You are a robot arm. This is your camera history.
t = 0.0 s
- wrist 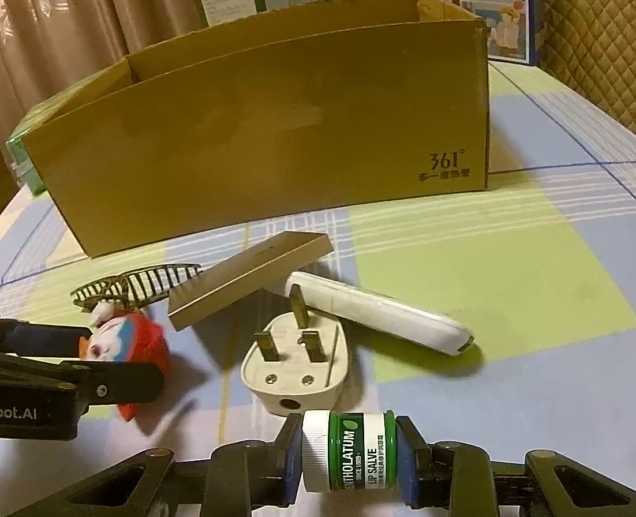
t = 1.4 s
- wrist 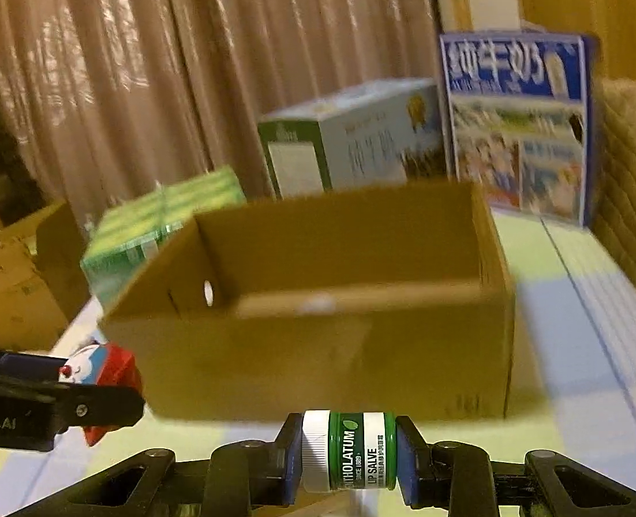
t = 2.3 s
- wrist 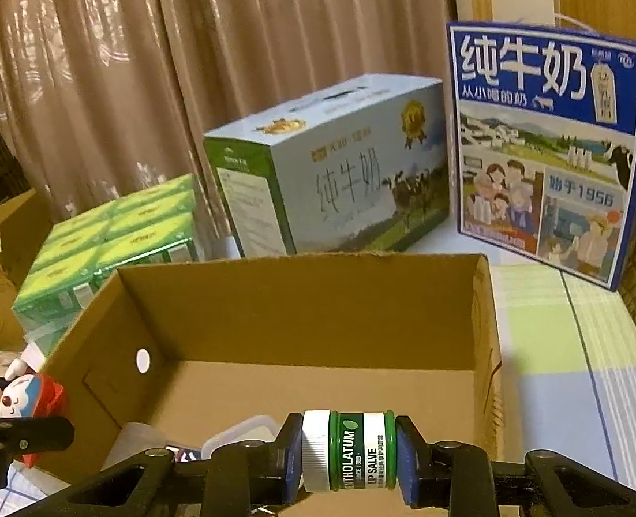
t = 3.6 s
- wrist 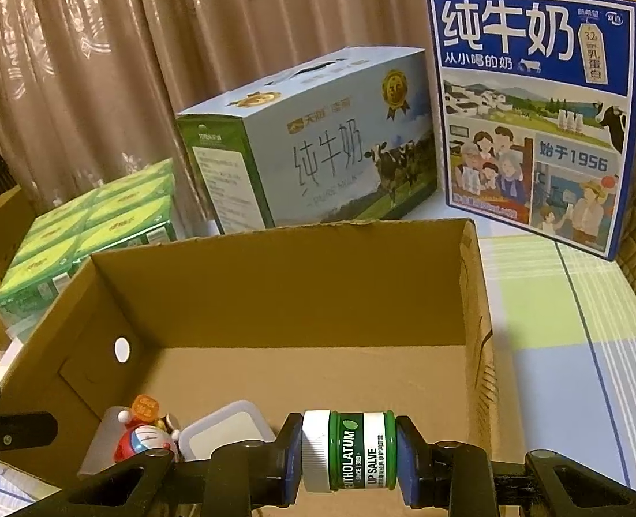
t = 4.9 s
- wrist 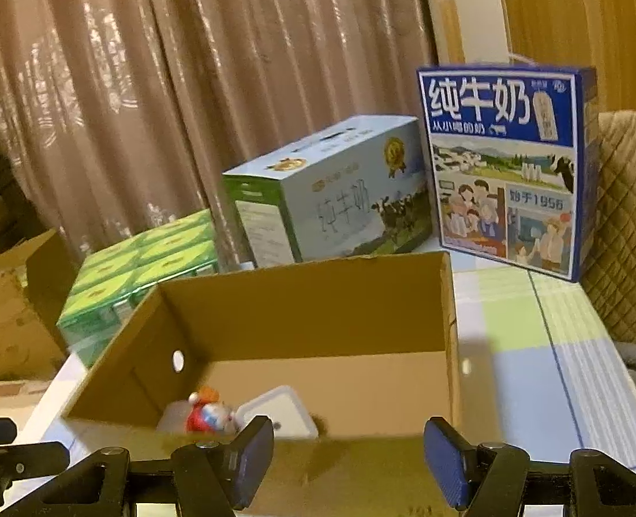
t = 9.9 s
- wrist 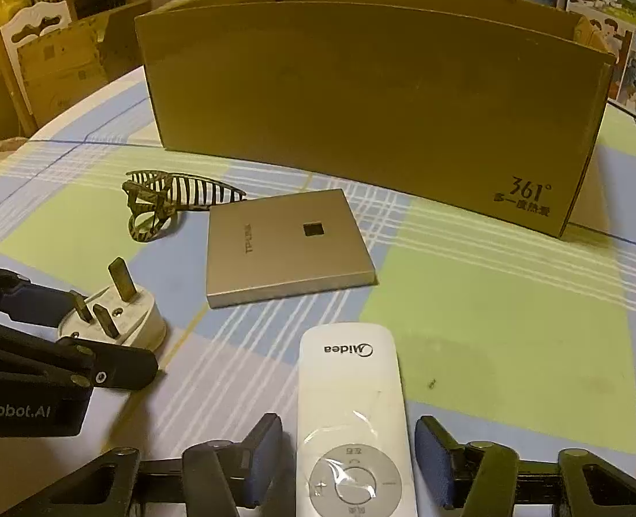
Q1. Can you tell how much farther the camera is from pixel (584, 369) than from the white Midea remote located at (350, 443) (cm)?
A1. Just about 4.8 centimeters.

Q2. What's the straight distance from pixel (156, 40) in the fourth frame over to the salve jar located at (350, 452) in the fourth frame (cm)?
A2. Looks like 137.6 centimeters.

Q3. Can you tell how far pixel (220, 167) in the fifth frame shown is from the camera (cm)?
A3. About 148.5 centimeters.

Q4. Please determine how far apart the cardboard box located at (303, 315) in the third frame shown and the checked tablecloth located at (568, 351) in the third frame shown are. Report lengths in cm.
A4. Approximately 25.5 centimeters.

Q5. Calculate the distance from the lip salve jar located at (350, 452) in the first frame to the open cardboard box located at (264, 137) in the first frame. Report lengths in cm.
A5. About 21.4 centimeters.

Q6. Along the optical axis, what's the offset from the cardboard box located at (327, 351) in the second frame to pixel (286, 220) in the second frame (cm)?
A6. Something like 19.2 centimeters.

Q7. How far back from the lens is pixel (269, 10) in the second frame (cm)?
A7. About 134.1 centimeters from the camera.

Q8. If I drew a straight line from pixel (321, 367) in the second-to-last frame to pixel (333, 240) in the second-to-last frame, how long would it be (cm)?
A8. About 16.0 centimeters apart.

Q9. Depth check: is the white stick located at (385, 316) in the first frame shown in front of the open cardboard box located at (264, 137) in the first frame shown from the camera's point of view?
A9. Yes.

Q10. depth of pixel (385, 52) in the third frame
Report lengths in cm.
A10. I'd estimate 119.1 centimeters.

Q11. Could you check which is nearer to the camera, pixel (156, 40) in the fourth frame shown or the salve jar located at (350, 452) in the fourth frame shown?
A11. Going with the salve jar located at (350, 452) in the fourth frame shown.

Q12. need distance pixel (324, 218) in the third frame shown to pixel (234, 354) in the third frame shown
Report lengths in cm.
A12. Estimated: 16.2 centimeters.

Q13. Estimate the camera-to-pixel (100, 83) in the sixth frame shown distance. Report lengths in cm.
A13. It's about 105.9 centimeters away.

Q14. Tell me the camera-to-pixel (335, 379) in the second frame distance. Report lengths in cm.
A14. Estimated at 31.3 centimeters.

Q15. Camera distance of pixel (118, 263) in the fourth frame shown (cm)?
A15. Estimated at 36.3 centimeters.

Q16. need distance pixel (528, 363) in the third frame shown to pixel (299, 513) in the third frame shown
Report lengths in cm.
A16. Around 24.4 centimeters.

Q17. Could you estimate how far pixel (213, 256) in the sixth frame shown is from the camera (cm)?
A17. Its depth is about 23.6 centimeters.

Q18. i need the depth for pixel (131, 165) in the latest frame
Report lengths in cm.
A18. Around 35.5 centimeters.

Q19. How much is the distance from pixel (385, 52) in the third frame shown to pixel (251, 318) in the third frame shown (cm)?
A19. Approximately 108.4 centimeters.

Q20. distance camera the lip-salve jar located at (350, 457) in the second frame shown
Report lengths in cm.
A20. The camera is 11.4 centimeters from the lip-salve jar located at (350, 457) in the second frame shown.

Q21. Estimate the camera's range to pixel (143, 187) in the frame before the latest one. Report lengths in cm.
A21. Maybe 161.6 centimeters.

